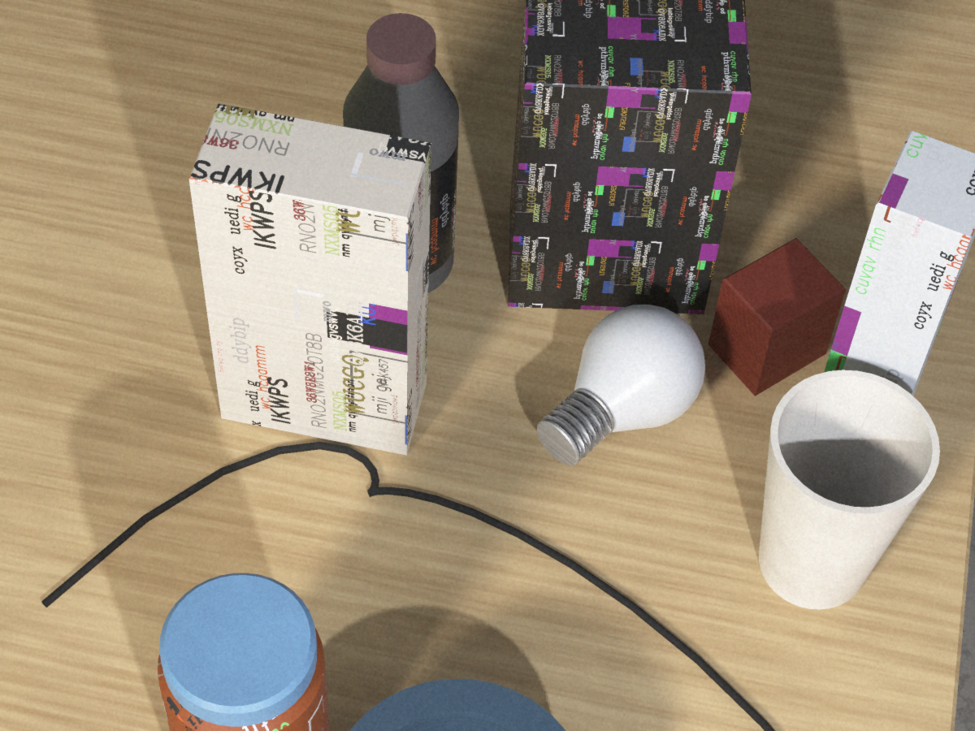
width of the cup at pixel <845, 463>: 7 cm
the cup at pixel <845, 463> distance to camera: 88 cm
